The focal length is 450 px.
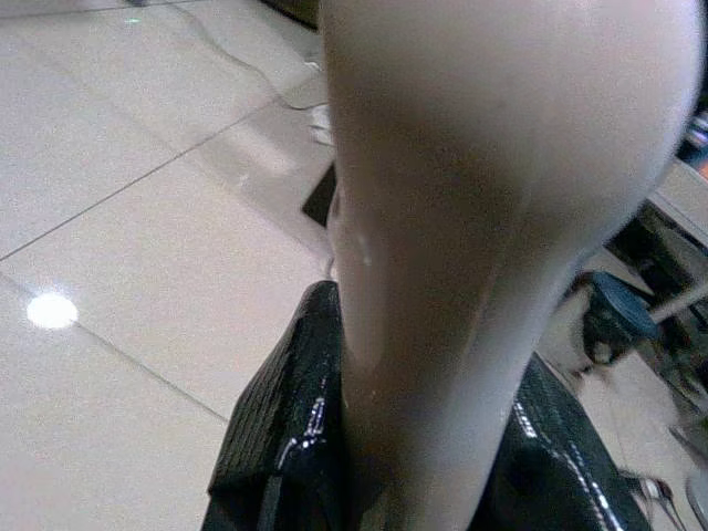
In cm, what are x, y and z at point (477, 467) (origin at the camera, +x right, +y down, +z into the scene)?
(1.5, 2.5, 5.6)

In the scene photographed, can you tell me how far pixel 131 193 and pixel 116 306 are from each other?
27.8cm

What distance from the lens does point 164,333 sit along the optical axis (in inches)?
31.20

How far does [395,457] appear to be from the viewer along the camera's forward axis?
57 mm

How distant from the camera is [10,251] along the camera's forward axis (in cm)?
73.6

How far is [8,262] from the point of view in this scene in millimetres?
724

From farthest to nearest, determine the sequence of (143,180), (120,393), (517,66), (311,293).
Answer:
1. (143,180)
2. (120,393)
3. (311,293)
4. (517,66)

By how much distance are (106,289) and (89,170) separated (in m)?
0.29

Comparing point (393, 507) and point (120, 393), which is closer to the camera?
point (393, 507)

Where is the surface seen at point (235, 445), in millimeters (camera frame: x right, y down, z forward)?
(-16, 23, 58)

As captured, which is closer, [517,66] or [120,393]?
[517,66]

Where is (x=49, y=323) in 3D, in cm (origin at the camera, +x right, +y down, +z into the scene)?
(-49.0, 9.0, 70.3)

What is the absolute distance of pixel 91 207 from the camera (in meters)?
0.86

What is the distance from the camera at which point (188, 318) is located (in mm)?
833

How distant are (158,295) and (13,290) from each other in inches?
8.56

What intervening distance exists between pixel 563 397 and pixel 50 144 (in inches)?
42.84

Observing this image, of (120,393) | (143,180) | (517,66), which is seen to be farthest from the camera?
(143,180)

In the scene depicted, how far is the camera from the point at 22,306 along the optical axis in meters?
0.70

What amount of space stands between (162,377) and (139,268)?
0.22 meters

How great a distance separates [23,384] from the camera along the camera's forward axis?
0.64 meters

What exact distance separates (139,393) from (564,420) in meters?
0.78

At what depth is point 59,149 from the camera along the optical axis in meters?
0.90

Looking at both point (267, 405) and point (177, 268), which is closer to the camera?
point (267, 405)
